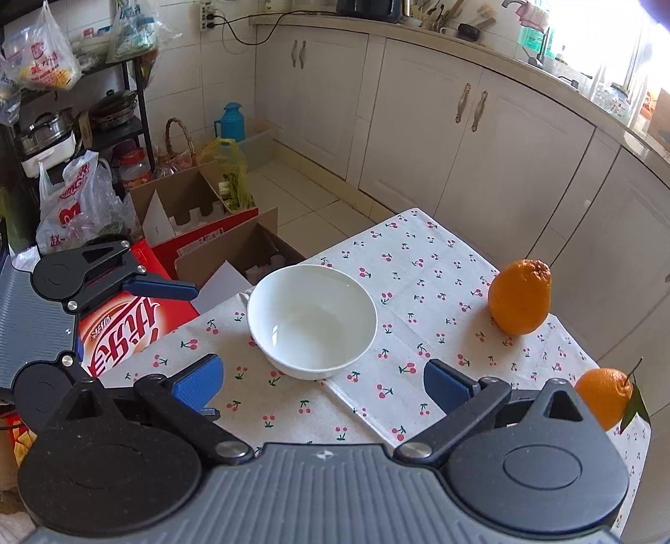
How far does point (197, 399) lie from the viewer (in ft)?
0.35

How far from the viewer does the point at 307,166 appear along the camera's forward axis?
1513 millimetres

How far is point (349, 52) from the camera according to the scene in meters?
0.97

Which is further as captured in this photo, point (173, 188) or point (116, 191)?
point (116, 191)

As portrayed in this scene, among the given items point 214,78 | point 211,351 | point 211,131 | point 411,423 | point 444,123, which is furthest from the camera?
point 211,131

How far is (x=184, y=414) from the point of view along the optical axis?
70 millimetres

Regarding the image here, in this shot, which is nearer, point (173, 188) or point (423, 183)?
point (173, 188)

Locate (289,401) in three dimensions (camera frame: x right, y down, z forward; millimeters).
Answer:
(-31, 101, 263)

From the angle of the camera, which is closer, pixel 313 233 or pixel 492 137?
pixel 492 137

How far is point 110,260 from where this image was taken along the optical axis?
19.2 cm

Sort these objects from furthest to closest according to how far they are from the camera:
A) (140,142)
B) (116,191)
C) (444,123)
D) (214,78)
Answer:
(214,78) → (140,142) → (116,191) → (444,123)

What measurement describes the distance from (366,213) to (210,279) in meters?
0.86

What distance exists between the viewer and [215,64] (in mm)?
1242

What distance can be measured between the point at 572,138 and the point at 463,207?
475mm

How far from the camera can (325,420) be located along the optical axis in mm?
255

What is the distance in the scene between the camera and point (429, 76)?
2.662 feet

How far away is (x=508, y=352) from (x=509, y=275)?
9.1 centimetres

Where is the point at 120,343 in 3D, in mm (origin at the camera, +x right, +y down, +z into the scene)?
(-322, 89, 411)

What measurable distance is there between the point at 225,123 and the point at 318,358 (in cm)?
146.7

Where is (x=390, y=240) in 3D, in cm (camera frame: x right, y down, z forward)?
(8.9, -6.4, 41.7)

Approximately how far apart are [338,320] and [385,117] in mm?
1019

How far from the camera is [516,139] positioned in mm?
722

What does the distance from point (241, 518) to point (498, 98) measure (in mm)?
1026
